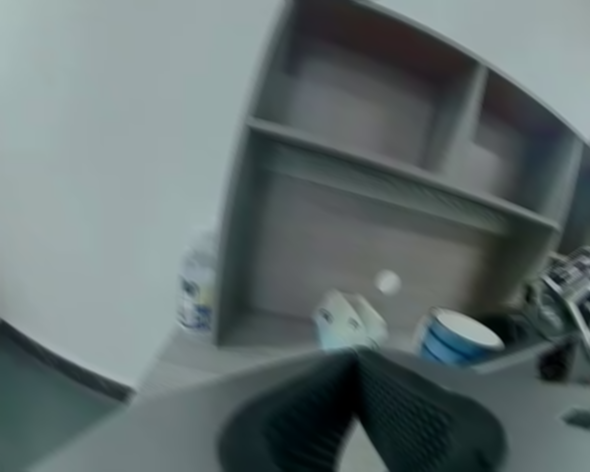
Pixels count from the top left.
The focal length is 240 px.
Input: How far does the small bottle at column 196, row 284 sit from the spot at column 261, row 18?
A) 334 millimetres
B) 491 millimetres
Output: B) 491 millimetres
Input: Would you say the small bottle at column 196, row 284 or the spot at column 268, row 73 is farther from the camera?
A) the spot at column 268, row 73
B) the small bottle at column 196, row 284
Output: B) the small bottle at column 196, row 284
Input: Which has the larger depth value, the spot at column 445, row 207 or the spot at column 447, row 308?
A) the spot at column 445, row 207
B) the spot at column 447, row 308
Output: B) the spot at column 447, row 308
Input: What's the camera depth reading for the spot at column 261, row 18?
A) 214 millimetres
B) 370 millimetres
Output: B) 370 millimetres
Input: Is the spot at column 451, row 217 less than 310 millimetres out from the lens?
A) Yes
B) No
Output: B) No
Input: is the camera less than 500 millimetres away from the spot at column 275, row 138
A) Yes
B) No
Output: A) Yes
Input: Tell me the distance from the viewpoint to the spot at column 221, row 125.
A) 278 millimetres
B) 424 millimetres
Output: B) 424 millimetres
